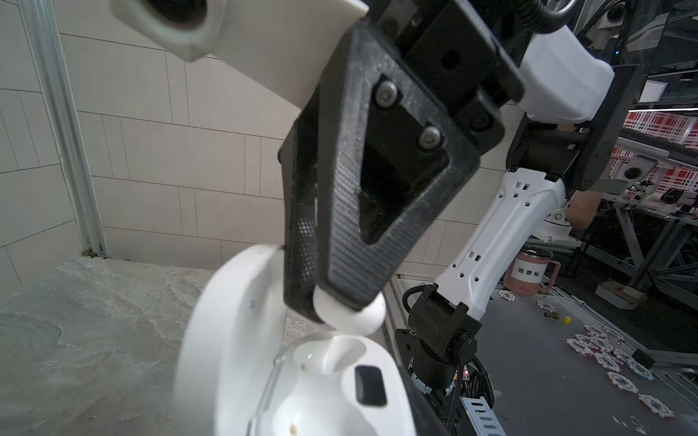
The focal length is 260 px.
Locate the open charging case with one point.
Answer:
(328,386)

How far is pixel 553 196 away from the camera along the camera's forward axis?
328mm

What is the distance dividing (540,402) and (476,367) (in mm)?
100

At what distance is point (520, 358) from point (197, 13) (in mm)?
648

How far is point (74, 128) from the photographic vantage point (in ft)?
1.744

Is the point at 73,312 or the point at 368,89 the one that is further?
the point at 73,312

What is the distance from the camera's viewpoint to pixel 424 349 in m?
0.391

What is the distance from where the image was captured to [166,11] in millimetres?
88

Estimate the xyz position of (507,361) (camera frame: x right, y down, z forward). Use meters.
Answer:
(0.300, 0.255, 0.486)

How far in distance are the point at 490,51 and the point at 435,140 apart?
3.2 cm

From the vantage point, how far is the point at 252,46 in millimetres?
108

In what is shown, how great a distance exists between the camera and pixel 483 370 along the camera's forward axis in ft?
1.436

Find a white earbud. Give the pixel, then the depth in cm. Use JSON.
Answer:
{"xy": [354, 321], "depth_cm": 6.7}

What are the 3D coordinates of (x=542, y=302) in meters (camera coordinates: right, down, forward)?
(0.511, 0.211, 0.696)

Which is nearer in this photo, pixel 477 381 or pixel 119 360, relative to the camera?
pixel 119 360

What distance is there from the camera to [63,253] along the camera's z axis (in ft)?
1.798

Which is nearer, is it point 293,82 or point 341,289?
point 341,289

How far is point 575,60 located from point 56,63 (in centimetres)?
84.6

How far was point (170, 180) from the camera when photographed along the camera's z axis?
59.3 centimetres
